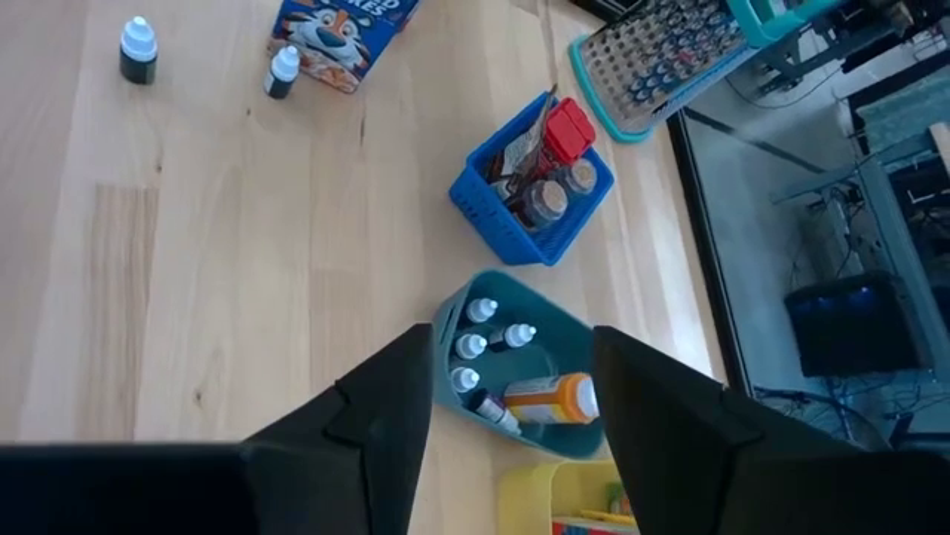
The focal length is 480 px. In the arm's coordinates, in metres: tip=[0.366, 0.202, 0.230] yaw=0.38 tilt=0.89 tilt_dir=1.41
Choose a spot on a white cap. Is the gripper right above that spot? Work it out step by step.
White cap: at (140, 45)
Spot straight below the gripper: (279, 417)
Error right in the picture ≈ -0.119 m
Error up in the picture ≈ 0.205 m
Picture right, in the arm's axes = (cos(yaw), sin(yaw)) = (cos(0.38), sin(0.38)) = (0.929, 0.371)
Picture up, in the arm's axes = (-sin(yaw), cos(yaw)) = (-0.371, 0.929)
Move = error right × picture right + error up × picture up = -0.119 × (0.929, 0.371) + 0.205 × (-0.371, 0.929) = (-0.187, 0.146) m
Target = tip + move = (0.366, 0.202) + (-0.187, 0.146) = (0.179, 0.348) m
Length of the move = √((-0.187)² + 0.146²) = 0.237 m
Lined up (within 0.02 m)? 0.237 ≥ 0.02, so no
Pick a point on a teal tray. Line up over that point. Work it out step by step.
Teal tray: at (555, 355)
Spot straight below the gripper: (279, 417)
Error right in the picture ≈ 0.229 m
Error up in the picture ≈ 0.061 m
Picture right, in the arm's axes = (cos(yaw), sin(yaw)) = (cos(0.38), sin(0.38)) = (0.929, 0.371)
Picture up, in the arm's axes = (-sin(yaw), cos(yaw)) = (-0.371, 0.929)
Move = error right × picture right + error up × picture up = 0.229 × (0.929, 0.371) + 0.061 × (-0.371, 0.929) = (0.190, 0.142) m
Target = tip + move = (0.366, 0.202) + (0.190, 0.142) = (0.556, 0.344) m
Length of the move = √(0.190² + 0.142²) = 0.237 m
Already lined up (within 0.02 m)? 0.237 ≥ 0.02, so no
